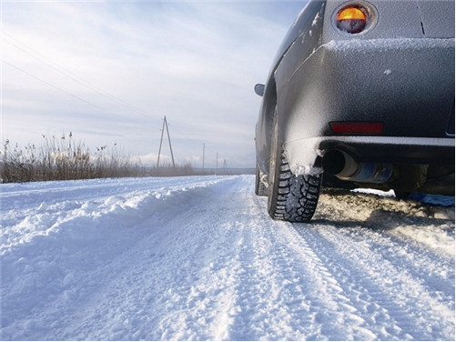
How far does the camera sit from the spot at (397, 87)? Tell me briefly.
Close to 1.17 meters.

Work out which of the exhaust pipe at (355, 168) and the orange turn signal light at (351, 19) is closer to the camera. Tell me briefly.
the orange turn signal light

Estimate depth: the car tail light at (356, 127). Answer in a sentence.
It's about 1.37 meters away.

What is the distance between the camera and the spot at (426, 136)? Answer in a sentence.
It's roughly 1.16 meters from the lens.

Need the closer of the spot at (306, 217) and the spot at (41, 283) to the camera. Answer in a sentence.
The spot at (41, 283) sits closer.

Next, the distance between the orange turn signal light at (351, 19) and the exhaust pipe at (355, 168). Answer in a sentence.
My estimate is 0.66 meters.

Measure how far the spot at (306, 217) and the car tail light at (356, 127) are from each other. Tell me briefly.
approx 1.42 meters

